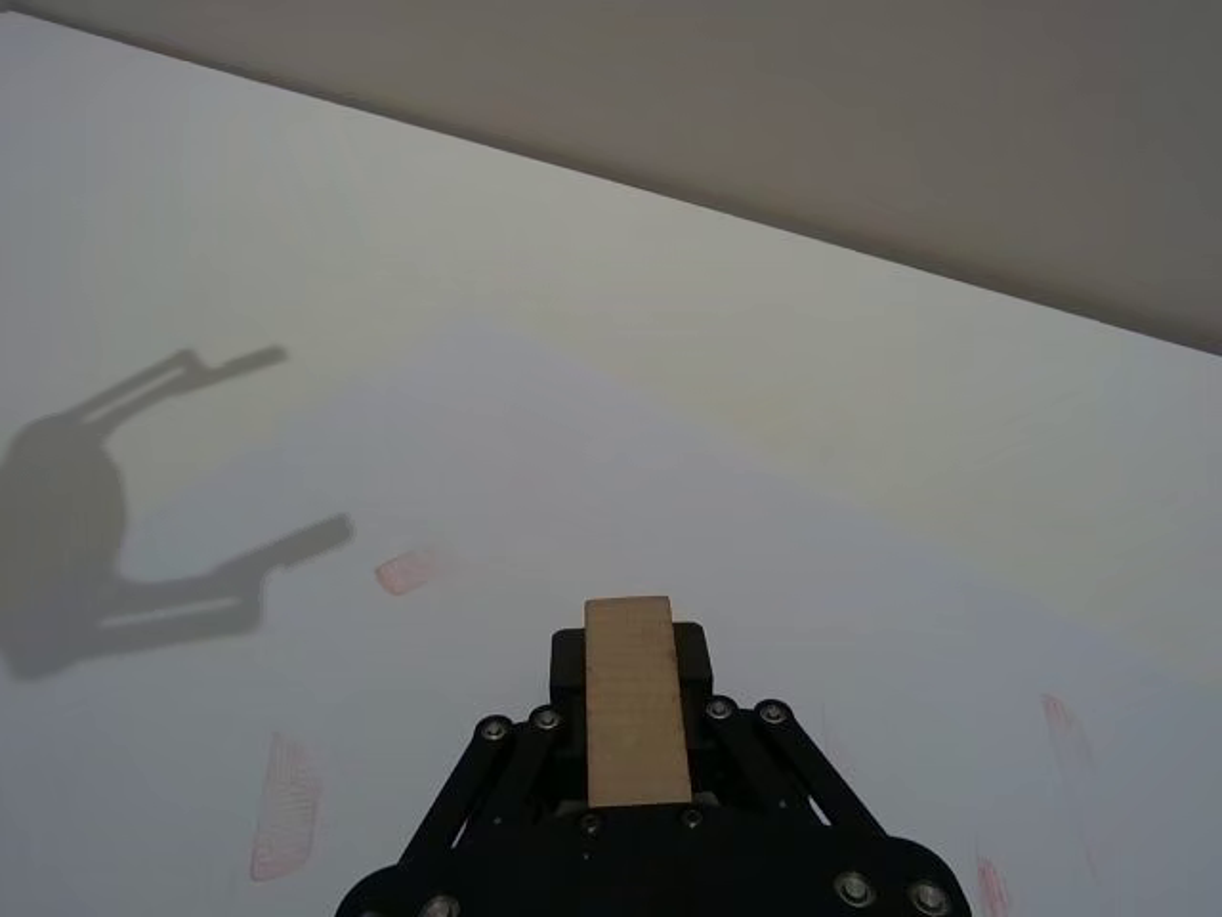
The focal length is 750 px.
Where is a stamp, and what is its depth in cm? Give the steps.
Position in the image: (632, 698)
Endpoints: (587, 703), (681, 699)
Apparent size = √((681 − 587)² + (703 − 699)²) = 94 px
Real size ≈ 1.9 cm
Distance = focal length × real size ÷ apparent size = 750 × 1.9 ÷ 94 = 15.2 cm
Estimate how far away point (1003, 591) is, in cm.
19.4
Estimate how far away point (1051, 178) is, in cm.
25.4
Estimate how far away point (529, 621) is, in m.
0.19
